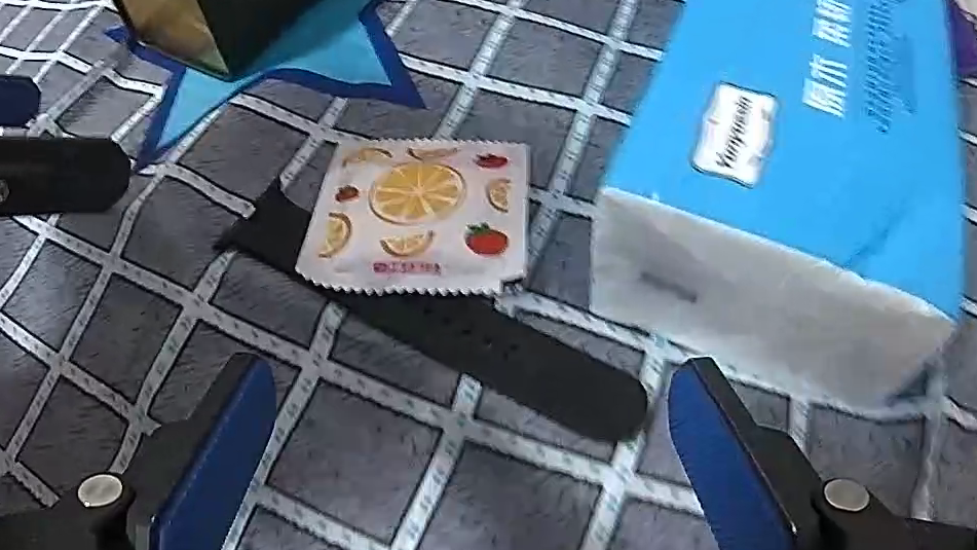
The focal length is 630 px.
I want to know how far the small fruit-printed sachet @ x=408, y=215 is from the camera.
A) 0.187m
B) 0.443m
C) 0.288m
A) 0.187m
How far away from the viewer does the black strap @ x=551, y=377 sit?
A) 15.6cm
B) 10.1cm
A) 15.6cm
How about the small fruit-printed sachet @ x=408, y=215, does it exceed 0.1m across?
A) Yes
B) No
B) No
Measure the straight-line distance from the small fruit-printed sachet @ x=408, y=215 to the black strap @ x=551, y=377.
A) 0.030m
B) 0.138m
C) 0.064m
C) 0.064m
